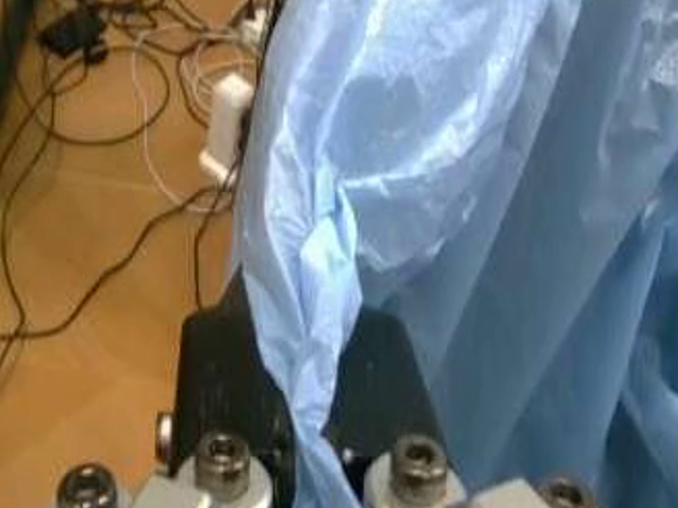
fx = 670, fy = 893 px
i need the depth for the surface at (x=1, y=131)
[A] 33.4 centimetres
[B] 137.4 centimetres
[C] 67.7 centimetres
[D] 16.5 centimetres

[B] 137.4 centimetres

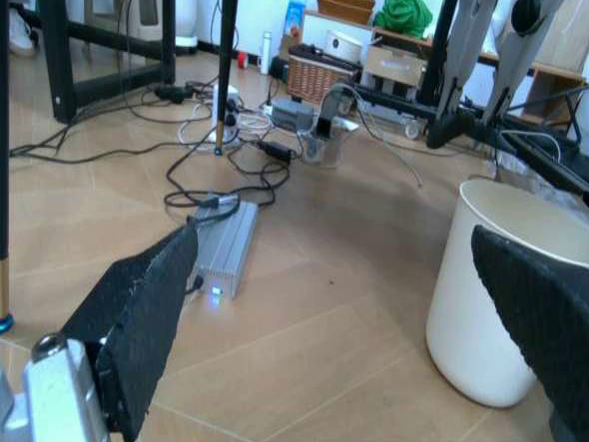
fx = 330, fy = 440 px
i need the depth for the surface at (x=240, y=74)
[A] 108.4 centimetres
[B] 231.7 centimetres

[B] 231.7 centimetres

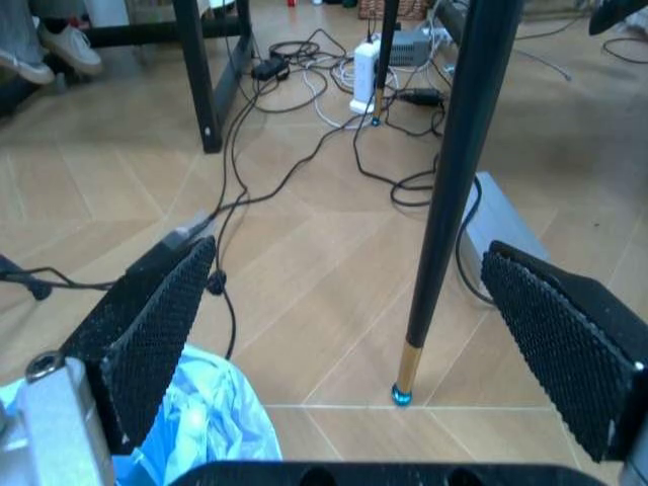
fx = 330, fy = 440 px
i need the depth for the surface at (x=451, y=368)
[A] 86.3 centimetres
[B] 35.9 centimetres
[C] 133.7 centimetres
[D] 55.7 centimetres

[D] 55.7 centimetres

